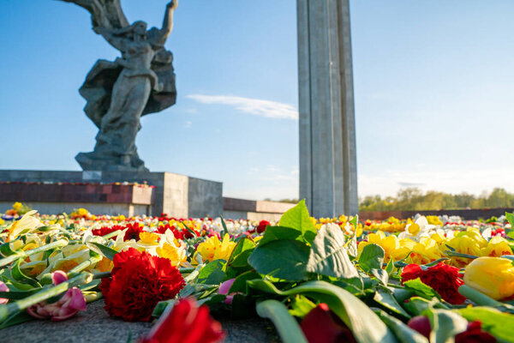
the flower stem near [478, 297] aperture needed (inches): 0.4
the pink tulip near [61, 304] - width (inches): 1.7
the red carnation near [139, 285] real width (inches): 2.8
